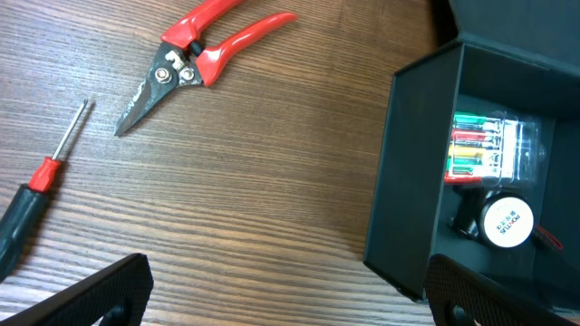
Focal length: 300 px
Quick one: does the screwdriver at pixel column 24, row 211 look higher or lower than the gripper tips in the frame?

higher

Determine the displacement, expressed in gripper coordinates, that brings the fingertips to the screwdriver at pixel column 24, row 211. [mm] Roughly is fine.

185 millimeters left; 47 millimeters down; 97 millimeters forward

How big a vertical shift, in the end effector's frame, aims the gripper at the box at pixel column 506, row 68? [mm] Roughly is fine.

40 millimeters up

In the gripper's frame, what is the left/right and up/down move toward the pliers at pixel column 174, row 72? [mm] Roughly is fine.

89 millimeters left; 36 millimeters up

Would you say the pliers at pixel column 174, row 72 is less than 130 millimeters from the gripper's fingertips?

no

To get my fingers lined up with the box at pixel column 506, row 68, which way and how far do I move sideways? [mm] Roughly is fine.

165 millimeters right

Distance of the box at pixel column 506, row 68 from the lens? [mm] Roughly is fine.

222 millimeters

